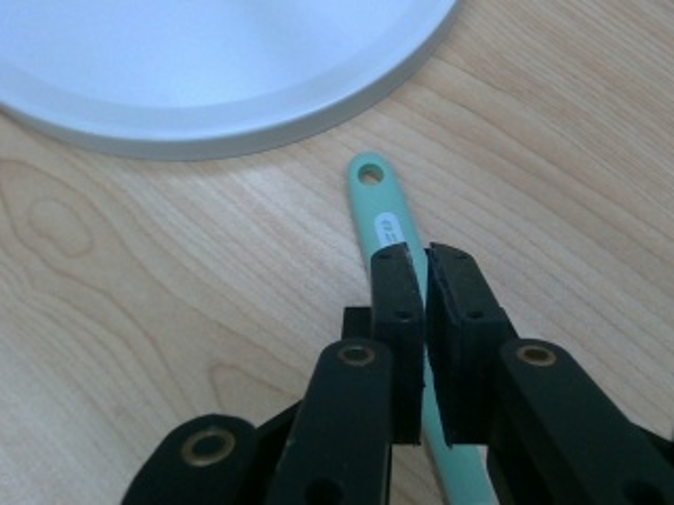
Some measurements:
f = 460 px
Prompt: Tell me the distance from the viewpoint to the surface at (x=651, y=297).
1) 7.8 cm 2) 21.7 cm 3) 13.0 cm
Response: 3

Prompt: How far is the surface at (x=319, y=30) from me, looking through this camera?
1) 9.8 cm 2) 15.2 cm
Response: 2

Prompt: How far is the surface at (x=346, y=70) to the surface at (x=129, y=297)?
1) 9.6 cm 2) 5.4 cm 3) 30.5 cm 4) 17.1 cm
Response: 1

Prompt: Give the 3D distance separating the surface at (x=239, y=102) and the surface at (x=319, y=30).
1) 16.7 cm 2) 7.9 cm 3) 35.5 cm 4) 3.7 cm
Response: 4

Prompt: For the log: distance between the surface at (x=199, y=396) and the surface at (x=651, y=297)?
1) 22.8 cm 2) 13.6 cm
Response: 2

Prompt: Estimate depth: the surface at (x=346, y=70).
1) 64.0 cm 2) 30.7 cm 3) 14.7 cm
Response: 3

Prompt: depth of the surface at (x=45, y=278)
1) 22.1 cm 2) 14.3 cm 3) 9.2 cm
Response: 2

